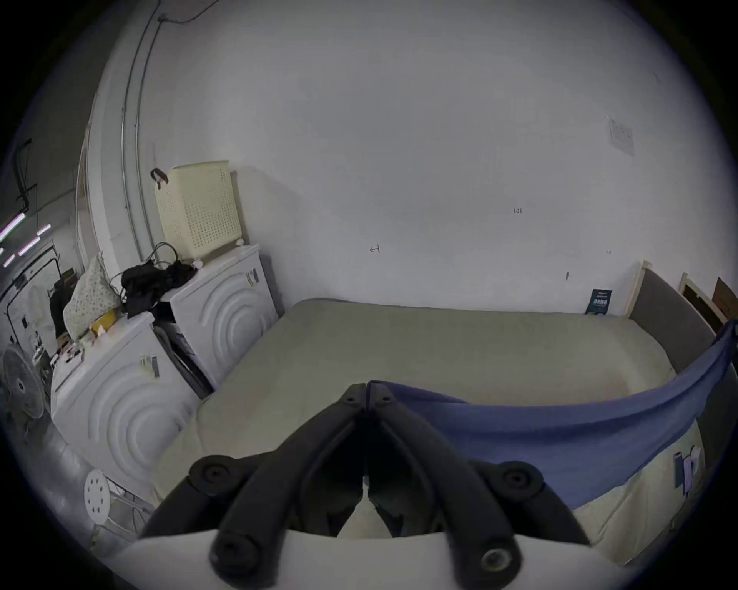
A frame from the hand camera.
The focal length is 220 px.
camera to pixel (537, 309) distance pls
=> Close to 89 cm.
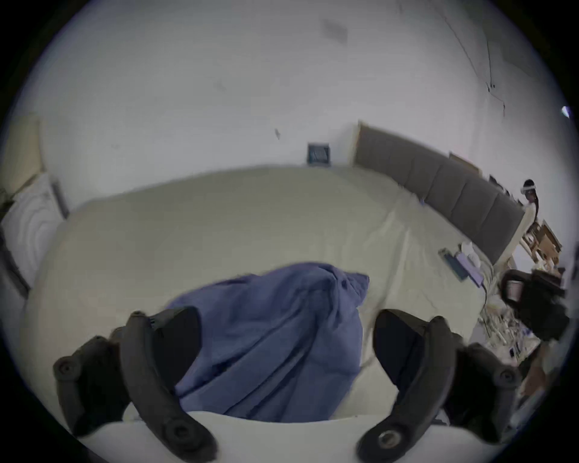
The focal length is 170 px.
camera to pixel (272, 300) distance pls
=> Close to 32 cm.
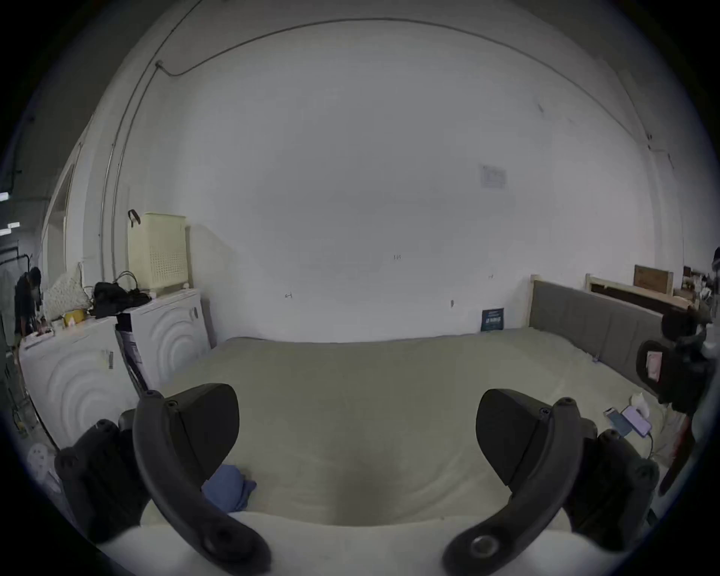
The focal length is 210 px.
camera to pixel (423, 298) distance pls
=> Close to 118 cm.
